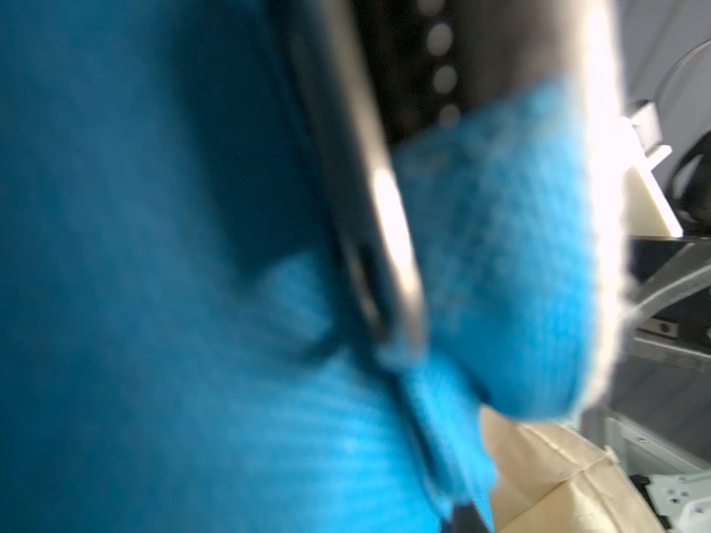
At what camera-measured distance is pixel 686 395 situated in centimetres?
55.2

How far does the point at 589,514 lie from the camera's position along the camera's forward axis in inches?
10.59

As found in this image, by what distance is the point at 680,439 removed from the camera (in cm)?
58.8

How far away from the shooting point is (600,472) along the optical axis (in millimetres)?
265

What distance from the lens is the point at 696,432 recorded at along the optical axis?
567 millimetres

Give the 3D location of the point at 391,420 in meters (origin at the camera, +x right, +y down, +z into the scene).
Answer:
(0.008, 0.032, 0.066)

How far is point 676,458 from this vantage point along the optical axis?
0.593 meters

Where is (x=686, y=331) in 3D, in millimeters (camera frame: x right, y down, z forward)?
(171, 31, 138)

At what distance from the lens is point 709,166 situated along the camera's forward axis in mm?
188

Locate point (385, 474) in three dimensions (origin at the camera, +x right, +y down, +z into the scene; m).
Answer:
(0.007, 0.042, 0.065)

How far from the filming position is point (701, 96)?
40.1cm

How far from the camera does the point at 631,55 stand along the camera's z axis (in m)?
0.430
